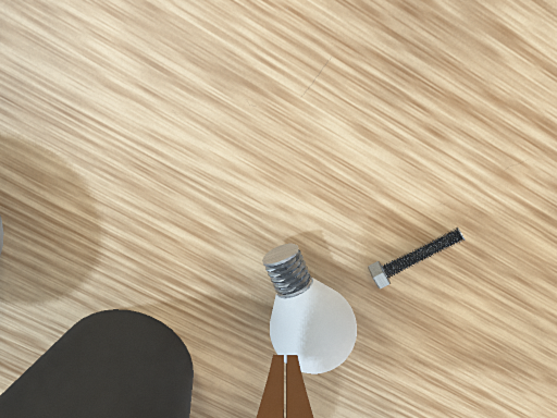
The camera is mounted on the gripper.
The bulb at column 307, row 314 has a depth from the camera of 172 millimeters.
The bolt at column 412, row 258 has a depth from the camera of 185 millimeters.
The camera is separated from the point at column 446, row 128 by 175 millimeters.
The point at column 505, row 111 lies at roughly 172 millimeters from the camera.
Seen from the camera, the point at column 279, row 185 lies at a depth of 184 millimeters.
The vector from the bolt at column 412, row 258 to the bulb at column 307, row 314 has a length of 45 millimeters.
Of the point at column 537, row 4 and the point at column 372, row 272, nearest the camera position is the point at column 537, row 4.
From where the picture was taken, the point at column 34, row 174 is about 186 millimeters away.
